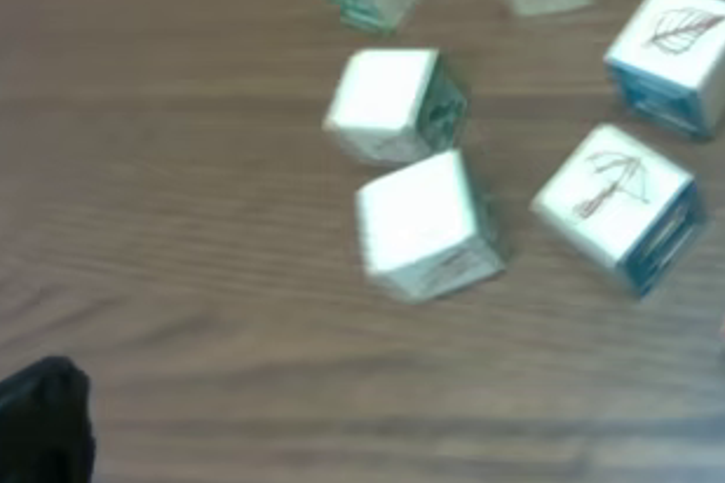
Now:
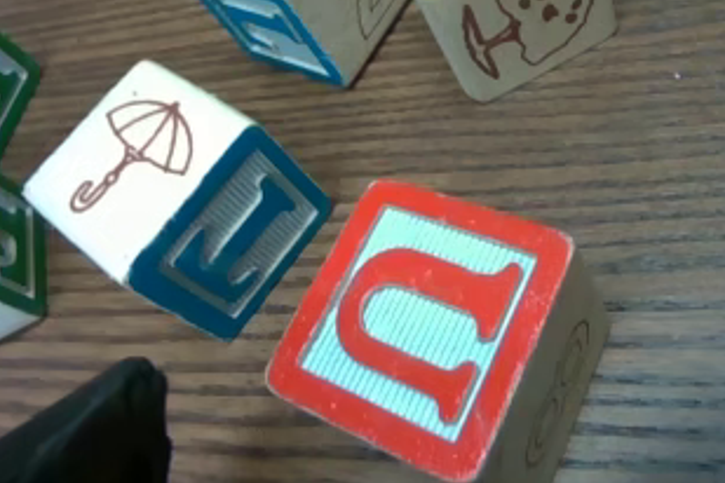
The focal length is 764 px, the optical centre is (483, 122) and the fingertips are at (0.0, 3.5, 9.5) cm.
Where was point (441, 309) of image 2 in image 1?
out of view
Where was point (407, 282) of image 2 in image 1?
out of view
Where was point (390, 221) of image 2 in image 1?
out of view
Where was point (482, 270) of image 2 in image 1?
out of view
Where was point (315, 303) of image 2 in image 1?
out of view
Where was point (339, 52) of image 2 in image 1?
[710, 122]
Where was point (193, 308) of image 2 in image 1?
[636, 278]
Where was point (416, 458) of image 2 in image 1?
out of view
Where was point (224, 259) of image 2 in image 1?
[654, 252]
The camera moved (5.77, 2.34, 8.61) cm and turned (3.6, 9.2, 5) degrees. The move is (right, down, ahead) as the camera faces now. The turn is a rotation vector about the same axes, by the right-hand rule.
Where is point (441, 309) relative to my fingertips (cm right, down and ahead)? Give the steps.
Same point in image 1: out of view, so can't triangulate
Estimated depth ≈ 8.9 cm
Right of the camera = (x - centre x) × depth / focal length = (441 - 483) × 8.9 / 764 = -0.5 cm
Down from the camera = (y - centre y) × depth / focal length = (309 - 122) × 8.9 / 764 = 2.2 cm
Offset = (right, down, depth) - fingertips = (-0.5, 2.2, 8.9) - (0.0, 3.5, 9.5) = (-0.5, -1.3, -0.6) cm
Between the fingers? maybe
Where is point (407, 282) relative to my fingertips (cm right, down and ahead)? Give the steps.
Same point in image 1: out of view, so can't triangulate
Estimated depth ≈ 9.2 cm
Right of the camera = (x - centre x) × depth / focal length = (407 - 483) × 9.2 / 764 = -0.9 cm
Down from the camera = (y - centre y) × depth / focal length = (282 - 122) × 9.2 / 764 = 1.9 cm
Offset = (right, down, depth) - fingertips = (-0.9, 1.9, 9.2) - (0.0, 3.5, 9.5) = (-0.9, -1.6, -0.3) cm
Between the fingers? maybe
